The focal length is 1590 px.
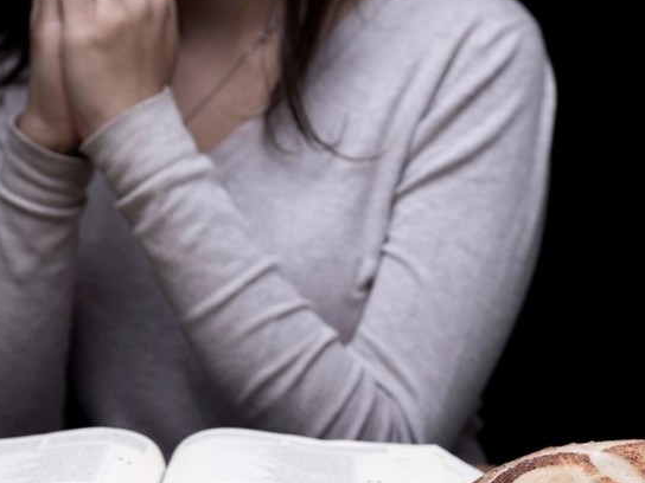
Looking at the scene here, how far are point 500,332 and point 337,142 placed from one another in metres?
0.25

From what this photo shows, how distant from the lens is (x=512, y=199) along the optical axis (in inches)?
59.4

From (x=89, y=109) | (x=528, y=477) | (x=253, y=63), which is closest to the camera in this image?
(x=528, y=477)

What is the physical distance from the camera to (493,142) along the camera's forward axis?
152 centimetres

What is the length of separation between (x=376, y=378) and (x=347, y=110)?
299 millimetres

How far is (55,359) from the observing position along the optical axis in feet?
5.06

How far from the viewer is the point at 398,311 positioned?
144 centimetres

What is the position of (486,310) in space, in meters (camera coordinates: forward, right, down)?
(1.47, 0.15, 0.06)

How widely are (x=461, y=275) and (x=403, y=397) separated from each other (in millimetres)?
126

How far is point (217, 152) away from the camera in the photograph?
1596 millimetres

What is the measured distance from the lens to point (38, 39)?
1469 mm

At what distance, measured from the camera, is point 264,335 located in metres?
1.35

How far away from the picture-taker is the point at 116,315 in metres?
1.62

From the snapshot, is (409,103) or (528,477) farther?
(409,103)

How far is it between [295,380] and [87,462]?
0.37 metres

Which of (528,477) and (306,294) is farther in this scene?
(306,294)

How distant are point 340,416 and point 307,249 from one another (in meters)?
0.24

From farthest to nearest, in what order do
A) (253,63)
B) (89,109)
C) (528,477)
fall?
(253,63) → (89,109) → (528,477)

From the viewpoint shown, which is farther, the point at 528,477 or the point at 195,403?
the point at 195,403

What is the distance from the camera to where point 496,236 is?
148cm

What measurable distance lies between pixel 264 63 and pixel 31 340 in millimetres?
391

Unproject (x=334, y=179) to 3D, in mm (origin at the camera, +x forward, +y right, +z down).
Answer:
(1571, 12, -62)

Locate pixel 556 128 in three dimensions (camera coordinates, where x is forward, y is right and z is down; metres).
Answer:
(2.07, 0.31, -0.15)
